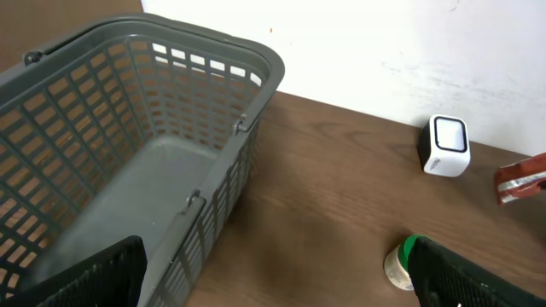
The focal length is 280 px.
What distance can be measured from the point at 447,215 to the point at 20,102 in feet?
2.410

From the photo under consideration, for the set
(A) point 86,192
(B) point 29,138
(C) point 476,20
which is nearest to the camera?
(B) point 29,138

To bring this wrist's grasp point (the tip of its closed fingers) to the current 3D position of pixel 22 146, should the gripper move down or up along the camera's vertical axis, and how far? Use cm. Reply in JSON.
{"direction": "up", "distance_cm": 4.3}

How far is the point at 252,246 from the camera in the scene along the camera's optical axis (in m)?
0.499

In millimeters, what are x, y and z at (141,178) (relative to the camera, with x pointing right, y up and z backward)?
(-267, -50, -549)

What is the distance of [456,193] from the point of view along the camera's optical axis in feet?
2.000

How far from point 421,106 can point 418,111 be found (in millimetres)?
17

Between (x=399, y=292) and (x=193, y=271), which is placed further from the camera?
(x=399, y=292)

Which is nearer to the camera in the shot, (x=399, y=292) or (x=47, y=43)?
(x=47, y=43)

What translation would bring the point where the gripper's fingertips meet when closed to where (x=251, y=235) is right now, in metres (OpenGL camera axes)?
(-0.043, -0.118, -0.417)

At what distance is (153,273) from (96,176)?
374 millimetres

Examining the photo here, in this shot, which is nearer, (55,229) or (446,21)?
(55,229)

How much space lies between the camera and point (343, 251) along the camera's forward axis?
1.665ft

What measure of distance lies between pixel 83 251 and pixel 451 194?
0.726 metres

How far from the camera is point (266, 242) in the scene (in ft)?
1.663

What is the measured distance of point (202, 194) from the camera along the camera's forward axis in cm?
25.3

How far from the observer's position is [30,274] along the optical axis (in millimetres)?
410

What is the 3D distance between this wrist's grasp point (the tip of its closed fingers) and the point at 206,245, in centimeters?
31.3

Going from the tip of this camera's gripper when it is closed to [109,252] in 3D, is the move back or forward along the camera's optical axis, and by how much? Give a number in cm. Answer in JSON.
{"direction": "back", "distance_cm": 1.7}

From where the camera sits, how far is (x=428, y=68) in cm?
62.5

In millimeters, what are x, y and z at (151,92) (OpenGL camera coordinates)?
(-238, 118, -531)

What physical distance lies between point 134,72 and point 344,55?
0.457 m

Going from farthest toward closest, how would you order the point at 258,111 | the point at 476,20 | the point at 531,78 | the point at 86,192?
the point at 531,78
the point at 476,20
the point at 86,192
the point at 258,111

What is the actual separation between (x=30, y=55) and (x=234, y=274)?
418 millimetres

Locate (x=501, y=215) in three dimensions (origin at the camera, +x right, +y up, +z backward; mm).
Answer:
(480, -131, -582)

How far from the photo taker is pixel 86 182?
0.470 metres

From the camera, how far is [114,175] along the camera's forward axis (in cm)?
53.1
